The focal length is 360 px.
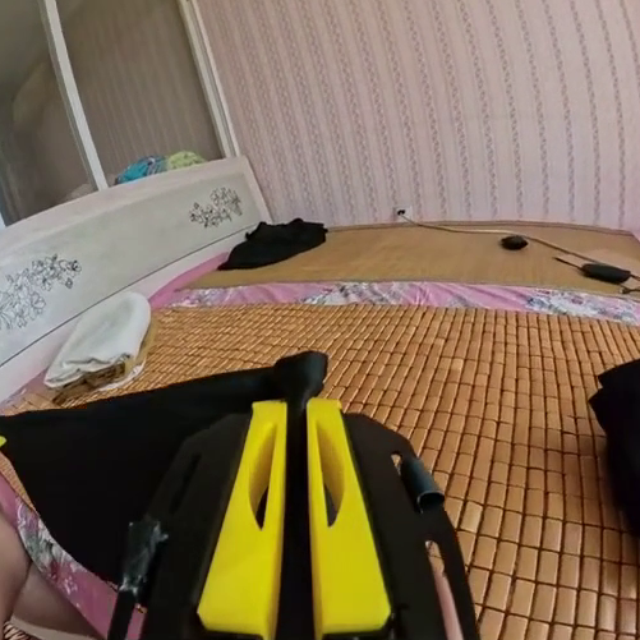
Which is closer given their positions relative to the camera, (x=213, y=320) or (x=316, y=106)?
(x=213, y=320)

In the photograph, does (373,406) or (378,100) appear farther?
(378,100)

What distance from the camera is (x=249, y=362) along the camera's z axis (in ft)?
2.855

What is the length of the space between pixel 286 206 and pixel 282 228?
36.7cm

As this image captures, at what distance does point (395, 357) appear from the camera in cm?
76.1

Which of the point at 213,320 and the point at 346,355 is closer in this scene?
the point at 346,355

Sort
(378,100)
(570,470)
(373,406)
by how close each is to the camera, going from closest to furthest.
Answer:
(570,470), (373,406), (378,100)

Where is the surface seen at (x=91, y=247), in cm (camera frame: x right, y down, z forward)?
(-100.5, -37.1, 142.0)

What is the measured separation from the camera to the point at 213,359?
0.914 metres

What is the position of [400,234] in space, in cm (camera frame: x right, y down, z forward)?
(39.8, -43.2, 177.7)

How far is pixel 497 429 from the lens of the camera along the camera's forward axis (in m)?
0.516

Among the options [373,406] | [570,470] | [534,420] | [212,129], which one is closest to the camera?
[570,470]

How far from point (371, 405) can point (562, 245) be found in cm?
123.9

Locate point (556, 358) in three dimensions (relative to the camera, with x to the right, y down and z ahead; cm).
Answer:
(48.8, 5.6, 65.5)

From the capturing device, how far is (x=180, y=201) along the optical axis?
1845mm

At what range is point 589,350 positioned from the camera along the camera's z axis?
65.3 cm

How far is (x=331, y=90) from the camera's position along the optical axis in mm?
1897

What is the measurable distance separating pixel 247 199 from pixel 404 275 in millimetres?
1409

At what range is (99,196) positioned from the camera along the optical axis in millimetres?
1457

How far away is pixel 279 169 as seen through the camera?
7.437ft

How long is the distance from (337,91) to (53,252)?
168.2 cm

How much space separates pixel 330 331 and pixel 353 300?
19.5 centimetres

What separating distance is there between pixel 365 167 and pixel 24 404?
202.5 centimetres
